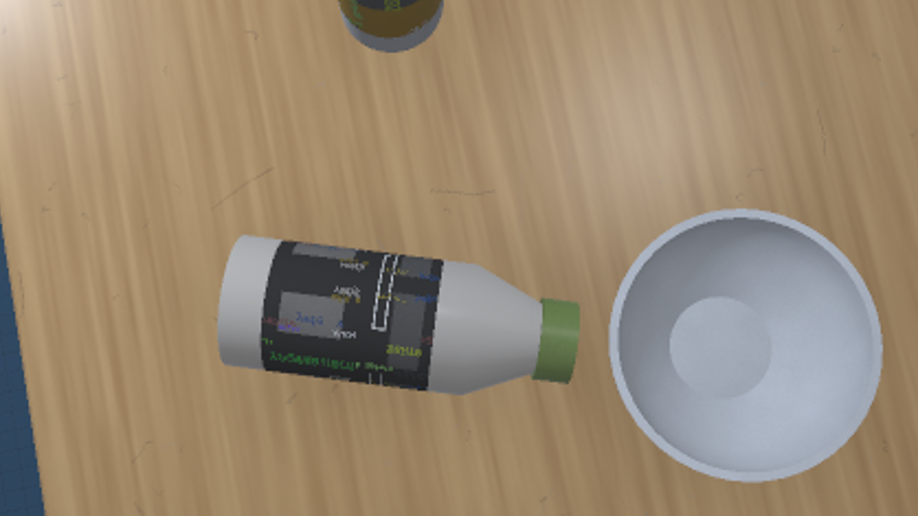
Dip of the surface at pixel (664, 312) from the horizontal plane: 34 degrees
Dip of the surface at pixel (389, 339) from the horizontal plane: 21 degrees
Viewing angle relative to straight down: 9 degrees
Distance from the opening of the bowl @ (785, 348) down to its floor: 2.9 centimetres
